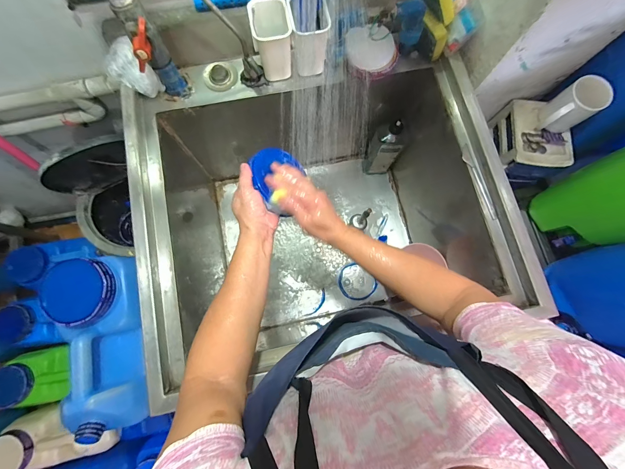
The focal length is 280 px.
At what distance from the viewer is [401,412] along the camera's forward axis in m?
0.225

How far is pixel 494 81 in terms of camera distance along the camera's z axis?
60.5 cm

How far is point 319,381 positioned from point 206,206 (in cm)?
80.2

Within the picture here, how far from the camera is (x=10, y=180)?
3.633 feet

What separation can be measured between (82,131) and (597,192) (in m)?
1.432

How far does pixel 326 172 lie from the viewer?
953 millimetres

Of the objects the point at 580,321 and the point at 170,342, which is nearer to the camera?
the point at 170,342

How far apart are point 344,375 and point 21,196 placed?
1577mm

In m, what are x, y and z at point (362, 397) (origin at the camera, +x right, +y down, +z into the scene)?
(0.048, 0.157, 0.268)

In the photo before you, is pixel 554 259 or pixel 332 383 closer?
pixel 332 383

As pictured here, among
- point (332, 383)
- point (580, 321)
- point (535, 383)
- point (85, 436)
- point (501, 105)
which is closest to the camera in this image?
point (535, 383)

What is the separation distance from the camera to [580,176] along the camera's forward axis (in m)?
0.632

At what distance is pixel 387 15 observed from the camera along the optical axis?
20.15 inches

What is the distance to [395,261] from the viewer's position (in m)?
0.426

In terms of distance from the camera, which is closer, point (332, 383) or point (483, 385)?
point (483, 385)

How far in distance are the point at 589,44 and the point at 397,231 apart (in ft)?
1.926

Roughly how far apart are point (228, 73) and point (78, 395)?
663mm

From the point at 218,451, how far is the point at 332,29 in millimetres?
657

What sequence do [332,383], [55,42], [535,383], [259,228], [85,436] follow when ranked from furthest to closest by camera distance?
[55,42]
[85,436]
[259,228]
[332,383]
[535,383]

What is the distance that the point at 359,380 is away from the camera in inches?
11.61

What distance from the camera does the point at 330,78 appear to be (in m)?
0.597

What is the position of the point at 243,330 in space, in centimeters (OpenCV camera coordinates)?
(-9.1, 12.7, 36.5)

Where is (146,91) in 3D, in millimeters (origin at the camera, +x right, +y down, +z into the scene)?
(-332, -286, 552)
